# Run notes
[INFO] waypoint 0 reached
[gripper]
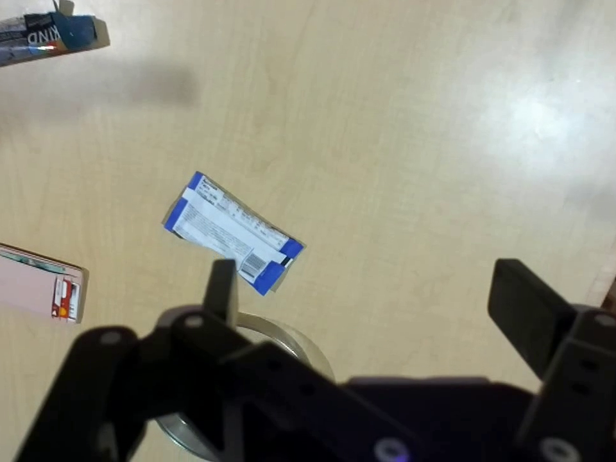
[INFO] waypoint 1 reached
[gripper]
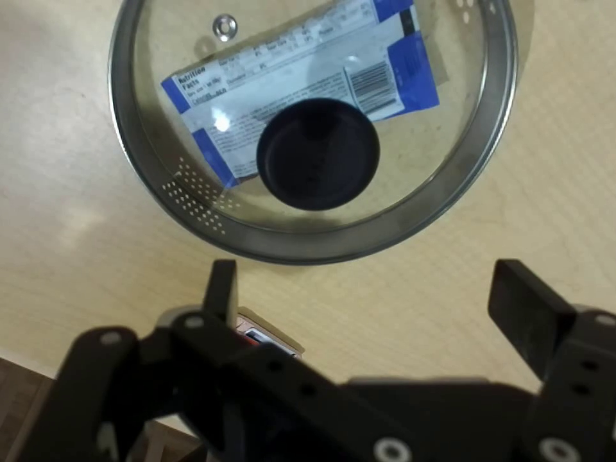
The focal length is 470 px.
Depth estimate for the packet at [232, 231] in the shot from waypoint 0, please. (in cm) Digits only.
48.9

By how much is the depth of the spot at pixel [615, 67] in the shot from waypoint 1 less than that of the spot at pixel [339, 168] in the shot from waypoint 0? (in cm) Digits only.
20.6

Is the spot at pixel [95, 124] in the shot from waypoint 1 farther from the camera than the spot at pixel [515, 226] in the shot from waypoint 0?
No.

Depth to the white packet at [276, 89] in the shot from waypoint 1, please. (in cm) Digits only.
24.6

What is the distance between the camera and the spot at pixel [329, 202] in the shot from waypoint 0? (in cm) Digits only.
49.5

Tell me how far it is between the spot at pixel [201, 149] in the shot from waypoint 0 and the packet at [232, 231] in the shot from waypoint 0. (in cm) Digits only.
9.0

